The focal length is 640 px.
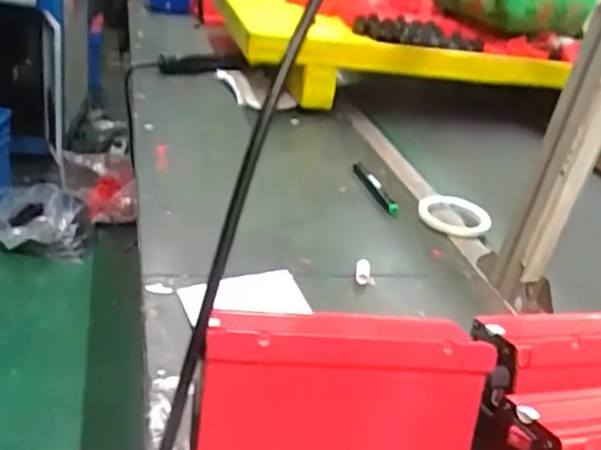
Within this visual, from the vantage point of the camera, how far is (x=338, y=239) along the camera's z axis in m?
0.780

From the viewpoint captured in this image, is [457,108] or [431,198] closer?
[431,198]

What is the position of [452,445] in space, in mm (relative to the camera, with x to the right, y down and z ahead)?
(95, 138, 399)

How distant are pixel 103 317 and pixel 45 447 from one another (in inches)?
18.45

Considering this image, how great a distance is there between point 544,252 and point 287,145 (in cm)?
45.8

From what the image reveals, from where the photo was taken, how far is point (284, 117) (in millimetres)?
1081

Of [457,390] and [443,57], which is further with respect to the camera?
[443,57]

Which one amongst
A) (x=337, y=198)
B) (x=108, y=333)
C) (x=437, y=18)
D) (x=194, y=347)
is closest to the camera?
(x=194, y=347)

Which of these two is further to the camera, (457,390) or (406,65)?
(406,65)

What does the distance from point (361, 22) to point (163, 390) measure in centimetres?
89.1

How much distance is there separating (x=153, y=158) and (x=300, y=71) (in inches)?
12.67

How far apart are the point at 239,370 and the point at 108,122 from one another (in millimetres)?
2080

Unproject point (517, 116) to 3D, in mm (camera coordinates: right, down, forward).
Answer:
(436, -218, 1278)

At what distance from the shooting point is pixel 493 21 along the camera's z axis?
130.4cm

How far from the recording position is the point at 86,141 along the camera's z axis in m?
2.396

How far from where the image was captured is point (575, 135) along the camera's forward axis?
60.7 cm

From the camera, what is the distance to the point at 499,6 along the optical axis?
1.279 meters

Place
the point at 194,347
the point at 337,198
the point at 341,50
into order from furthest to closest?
the point at 341,50 → the point at 337,198 → the point at 194,347

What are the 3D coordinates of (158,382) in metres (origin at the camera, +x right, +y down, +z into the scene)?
(-0.120, 0.133, 0.538)

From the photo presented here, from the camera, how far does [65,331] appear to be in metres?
1.653

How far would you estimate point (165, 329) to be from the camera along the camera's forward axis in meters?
0.584

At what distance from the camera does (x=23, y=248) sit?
170.6 centimetres

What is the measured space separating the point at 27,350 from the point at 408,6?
1.232 m
